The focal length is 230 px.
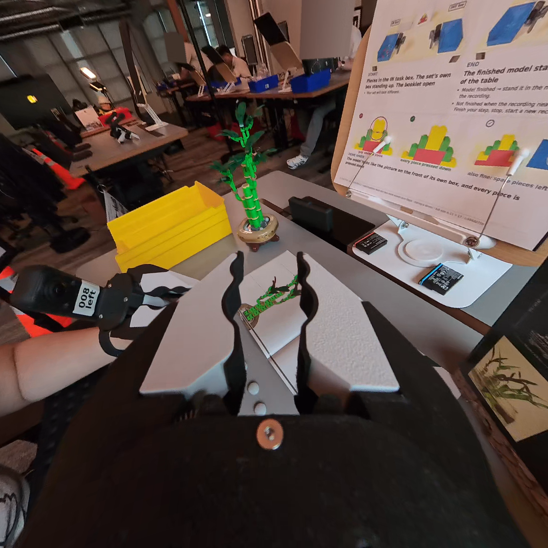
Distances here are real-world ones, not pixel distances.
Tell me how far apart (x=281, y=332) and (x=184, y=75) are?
637.6 cm

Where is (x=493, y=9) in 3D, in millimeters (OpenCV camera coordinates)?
(208, -251, 218)

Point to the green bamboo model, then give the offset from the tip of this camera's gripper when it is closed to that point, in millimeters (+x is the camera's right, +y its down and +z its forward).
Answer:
[249,189], offset (-49, -162, 327)

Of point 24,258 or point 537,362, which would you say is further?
point 24,258

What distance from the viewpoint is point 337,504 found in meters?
0.04

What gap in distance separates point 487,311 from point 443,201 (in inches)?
7.45

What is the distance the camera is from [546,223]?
0.716ft

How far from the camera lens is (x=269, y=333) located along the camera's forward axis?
1.282ft

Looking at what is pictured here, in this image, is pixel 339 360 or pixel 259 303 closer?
pixel 339 360

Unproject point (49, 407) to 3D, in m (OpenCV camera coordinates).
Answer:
(-0.355, 0.211, 0.364)

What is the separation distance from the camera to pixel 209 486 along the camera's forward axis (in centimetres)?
4.3

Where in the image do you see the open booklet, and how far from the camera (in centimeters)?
[275, 314], 41.6 centimeters

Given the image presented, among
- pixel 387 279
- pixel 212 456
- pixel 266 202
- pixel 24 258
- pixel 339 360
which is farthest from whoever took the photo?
pixel 24 258

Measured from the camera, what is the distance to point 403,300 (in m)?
0.39

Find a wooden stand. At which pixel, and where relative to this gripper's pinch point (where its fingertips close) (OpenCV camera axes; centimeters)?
(341,155), offset (12.0, -19.6, 25.4)

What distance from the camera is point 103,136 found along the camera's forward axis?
2190 mm

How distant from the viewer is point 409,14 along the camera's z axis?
27.4 cm

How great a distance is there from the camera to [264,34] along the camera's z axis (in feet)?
6.53

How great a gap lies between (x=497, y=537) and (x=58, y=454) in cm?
8.7

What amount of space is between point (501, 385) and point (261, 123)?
478.7 centimetres
